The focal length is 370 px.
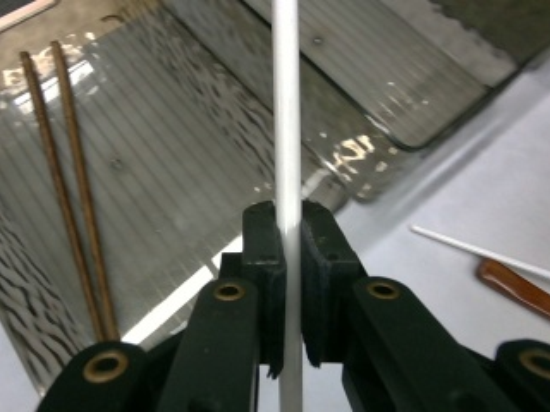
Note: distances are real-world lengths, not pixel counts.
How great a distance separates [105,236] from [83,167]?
0.176 feet

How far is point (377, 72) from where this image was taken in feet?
0.974

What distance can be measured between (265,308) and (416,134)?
9.37 inches

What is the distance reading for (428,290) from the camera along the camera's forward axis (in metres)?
0.239

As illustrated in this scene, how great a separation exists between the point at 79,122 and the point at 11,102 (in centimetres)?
5.8

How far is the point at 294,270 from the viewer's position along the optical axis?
0.092 m

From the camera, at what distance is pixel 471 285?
24.2 cm

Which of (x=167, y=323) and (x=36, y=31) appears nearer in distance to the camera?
(x=167, y=323)

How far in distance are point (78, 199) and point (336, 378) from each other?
0.644ft

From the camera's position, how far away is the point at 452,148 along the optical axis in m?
0.279

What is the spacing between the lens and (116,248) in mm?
230

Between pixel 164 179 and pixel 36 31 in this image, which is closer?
pixel 164 179

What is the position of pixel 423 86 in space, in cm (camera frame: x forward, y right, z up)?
(29.5, 11.4, 9.2)

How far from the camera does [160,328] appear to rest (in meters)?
0.214

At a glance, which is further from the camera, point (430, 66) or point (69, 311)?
point (430, 66)

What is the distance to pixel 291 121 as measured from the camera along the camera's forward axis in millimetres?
90

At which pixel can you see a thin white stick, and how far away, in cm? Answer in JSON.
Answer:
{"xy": [286, 129], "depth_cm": 9.0}

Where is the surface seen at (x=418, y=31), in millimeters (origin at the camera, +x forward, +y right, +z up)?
(316, 119, 145)
